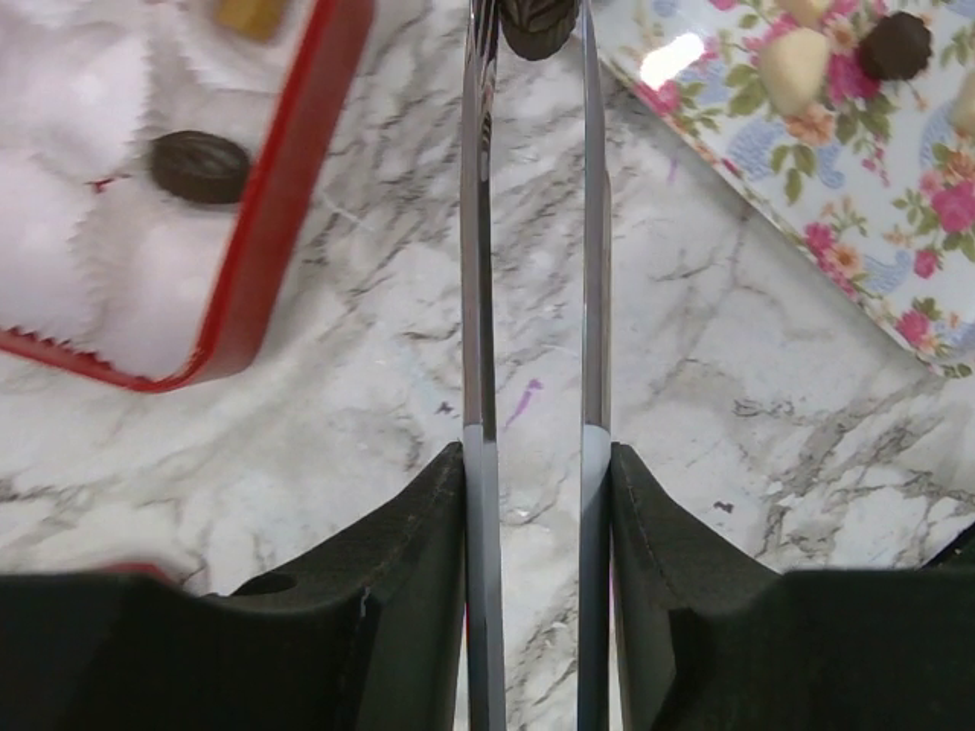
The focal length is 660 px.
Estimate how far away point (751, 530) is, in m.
0.31
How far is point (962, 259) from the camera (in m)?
0.31
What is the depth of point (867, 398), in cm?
31.6
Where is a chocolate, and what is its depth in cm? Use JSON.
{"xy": [896, 44], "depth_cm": 27.5}
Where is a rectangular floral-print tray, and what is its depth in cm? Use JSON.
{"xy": [940, 224], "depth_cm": 31.0}
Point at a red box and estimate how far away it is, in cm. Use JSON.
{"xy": [273, 209], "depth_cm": 23.4}
